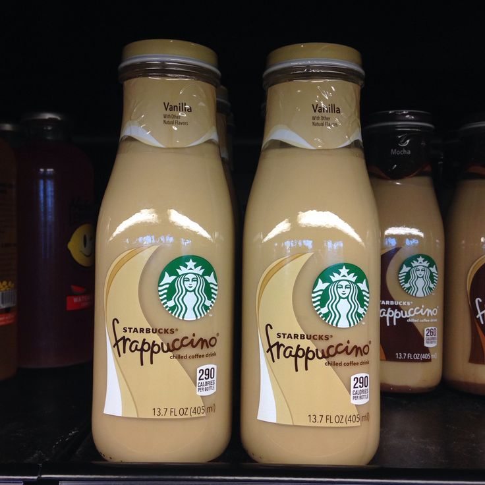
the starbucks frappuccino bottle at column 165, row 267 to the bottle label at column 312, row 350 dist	7.4 cm.
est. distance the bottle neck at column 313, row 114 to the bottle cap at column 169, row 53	7.0 cm.
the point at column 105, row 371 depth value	37.5 cm.
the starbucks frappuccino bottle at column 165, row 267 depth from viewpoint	36.5 cm.
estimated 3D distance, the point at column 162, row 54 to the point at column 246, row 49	11.8 cm.
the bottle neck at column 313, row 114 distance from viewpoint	37.9 cm.
